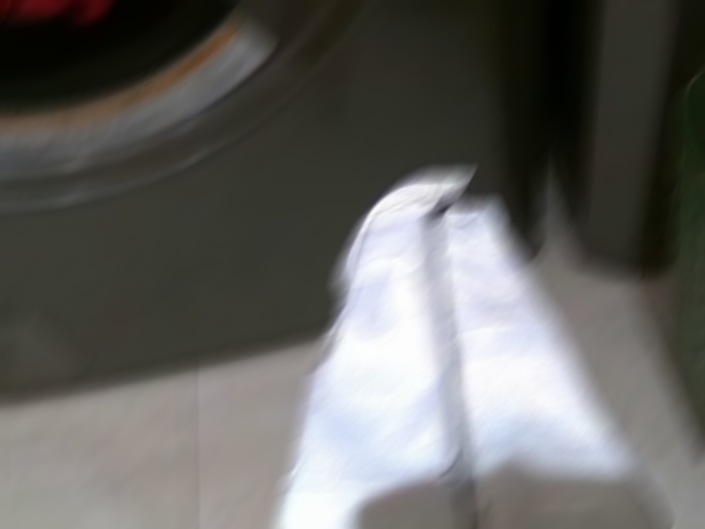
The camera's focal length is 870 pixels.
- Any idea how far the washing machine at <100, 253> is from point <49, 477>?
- Approx. 26.9 centimetres
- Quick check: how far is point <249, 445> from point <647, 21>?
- Approx. 50.7 centimetres
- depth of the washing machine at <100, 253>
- Approx. 70.7 centimetres
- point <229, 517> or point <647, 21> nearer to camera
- Point <647, 21>
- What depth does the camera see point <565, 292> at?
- Approx. 85.6 centimetres
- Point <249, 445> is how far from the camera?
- Approx. 82.5 centimetres
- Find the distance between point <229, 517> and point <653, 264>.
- Approx. 46.4 centimetres
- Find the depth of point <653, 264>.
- Approx. 83.0 centimetres
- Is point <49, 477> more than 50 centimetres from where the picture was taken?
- Yes
